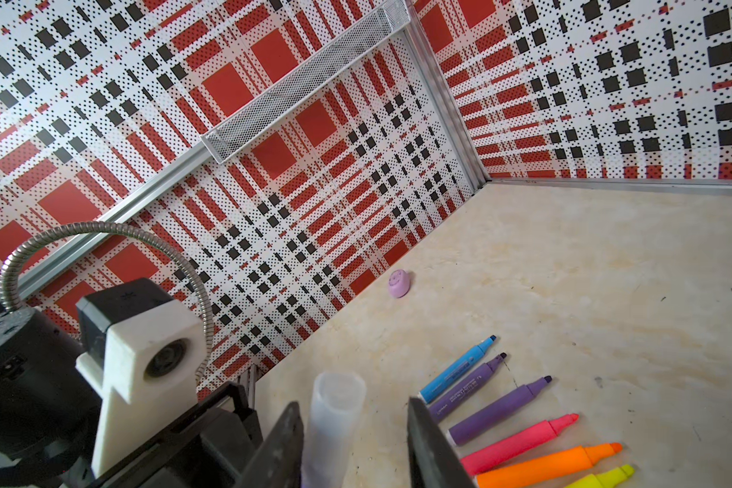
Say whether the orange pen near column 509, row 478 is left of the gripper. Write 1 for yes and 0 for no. 0
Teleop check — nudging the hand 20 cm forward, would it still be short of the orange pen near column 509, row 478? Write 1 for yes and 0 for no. 0
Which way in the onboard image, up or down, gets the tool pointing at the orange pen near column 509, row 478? Down
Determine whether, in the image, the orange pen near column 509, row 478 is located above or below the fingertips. Below
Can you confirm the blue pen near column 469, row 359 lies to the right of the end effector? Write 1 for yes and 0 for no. 1
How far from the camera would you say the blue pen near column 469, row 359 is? 37.0 cm
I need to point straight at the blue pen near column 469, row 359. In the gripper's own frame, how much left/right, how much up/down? Right by 14.3 cm; down by 18.8 cm
